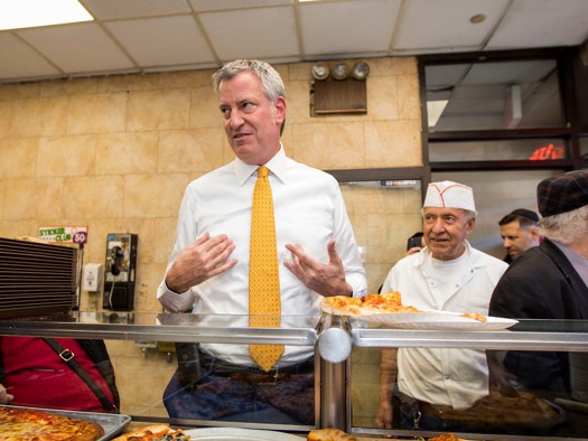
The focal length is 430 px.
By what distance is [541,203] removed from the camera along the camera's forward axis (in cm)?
197

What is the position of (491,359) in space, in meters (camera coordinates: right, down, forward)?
(0.48, 0.34, 1.07)

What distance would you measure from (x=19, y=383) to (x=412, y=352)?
1216 mm

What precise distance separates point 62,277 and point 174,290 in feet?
1.50

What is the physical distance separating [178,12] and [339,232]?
257 cm

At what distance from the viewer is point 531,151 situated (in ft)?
13.9

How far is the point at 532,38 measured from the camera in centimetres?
399

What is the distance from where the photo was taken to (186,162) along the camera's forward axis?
13.9 feet

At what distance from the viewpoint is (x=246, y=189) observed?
184 centimetres

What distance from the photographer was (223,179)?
1.89 meters

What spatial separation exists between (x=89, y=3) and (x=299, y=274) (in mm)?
3065

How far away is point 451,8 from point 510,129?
1.36 m

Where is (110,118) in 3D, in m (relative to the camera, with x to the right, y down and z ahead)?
(-1.95, -1.09, 4.41)

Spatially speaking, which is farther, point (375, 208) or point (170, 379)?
point (375, 208)

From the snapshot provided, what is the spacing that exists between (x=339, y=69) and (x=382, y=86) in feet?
1.49

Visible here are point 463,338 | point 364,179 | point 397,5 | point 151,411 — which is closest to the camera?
point 463,338

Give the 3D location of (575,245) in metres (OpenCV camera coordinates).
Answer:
(1.18, 0.11, 1.86)

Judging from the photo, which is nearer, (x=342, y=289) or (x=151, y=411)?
(x=151, y=411)

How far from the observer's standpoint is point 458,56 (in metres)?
4.22

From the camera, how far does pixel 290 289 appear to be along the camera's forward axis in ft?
5.49

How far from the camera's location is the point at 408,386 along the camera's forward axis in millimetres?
1153

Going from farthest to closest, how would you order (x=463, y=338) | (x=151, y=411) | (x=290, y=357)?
(x=290, y=357), (x=151, y=411), (x=463, y=338)

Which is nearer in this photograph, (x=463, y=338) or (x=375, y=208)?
(x=463, y=338)
